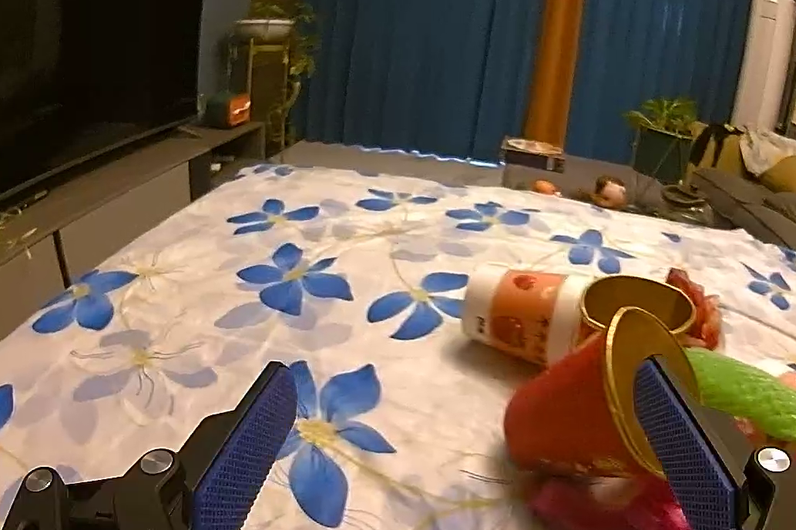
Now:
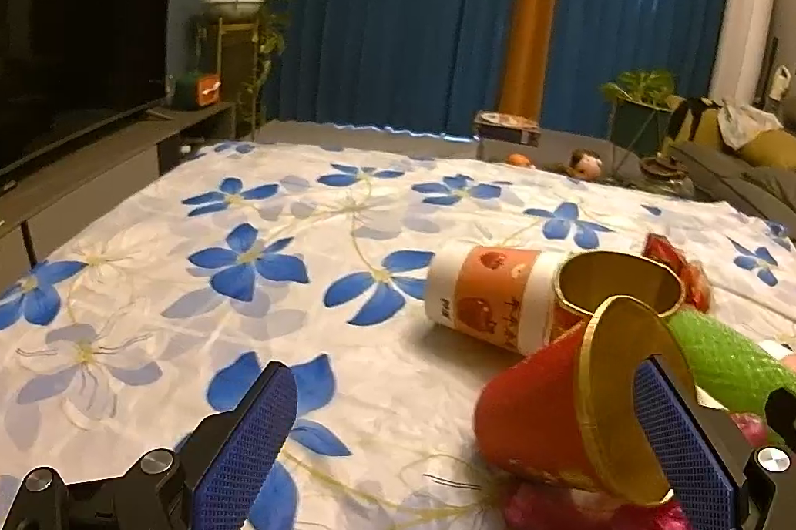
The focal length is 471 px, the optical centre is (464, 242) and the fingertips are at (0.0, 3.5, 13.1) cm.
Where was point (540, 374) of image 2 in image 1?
[562, 382]
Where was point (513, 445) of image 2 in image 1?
[539, 445]
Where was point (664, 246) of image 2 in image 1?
[684, 277]
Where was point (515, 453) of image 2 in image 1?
[542, 452]
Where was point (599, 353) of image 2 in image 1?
[614, 361]
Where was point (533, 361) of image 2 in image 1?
[555, 370]
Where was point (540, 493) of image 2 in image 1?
[564, 486]
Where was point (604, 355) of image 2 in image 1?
[616, 361]
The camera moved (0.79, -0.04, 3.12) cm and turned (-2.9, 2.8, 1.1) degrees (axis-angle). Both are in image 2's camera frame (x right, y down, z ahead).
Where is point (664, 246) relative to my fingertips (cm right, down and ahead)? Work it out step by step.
Same point in image 1: (684, 277)
Lens distortion: too large to triangulate
Depth by eye: about 27.3 cm
Right of the camera: about 12.4 cm
Down from the camera: about 0.3 cm
Offset = (right, down, depth) - fingertips = (12.4, 0.3, 27.3) - (0.0, 3.5, 13.1) = (12.4, -3.2, 14.2) cm
If I closed now, would that point be between the fingertips? no
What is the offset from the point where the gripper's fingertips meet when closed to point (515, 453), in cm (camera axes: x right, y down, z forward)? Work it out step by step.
Same point in image 1: (542, 452)
Lens distortion: large, but it mostly cancels out here
With the camera's turn undone = (542, 452) rotated by (2.9, -2.8, -1.1) degrees = (521, 421)
Parallax in y = 421 - 453 = -32 px
Pixels from centre = 421 - 242 = 179 px
Depth = (focal length * move down - pixels from centre * move ahead) / parallax = (471 * (-0.04) - 179 * 3.12) / (-32) = (-18.84 - 558.48) / (-32) = -577.32 / (-32) = 18.0 cm
Right of the camera: about 2.1 cm
Down from the camera: about 8.7 cm
Offset = (right, down, depth) - fingertips = (2.1, 8.7, 18.0) - (0.0, 3.5, 13.1) = (2.1, 5.2, 4.9) cm
If I closed now, would that point be between the fingertips? no
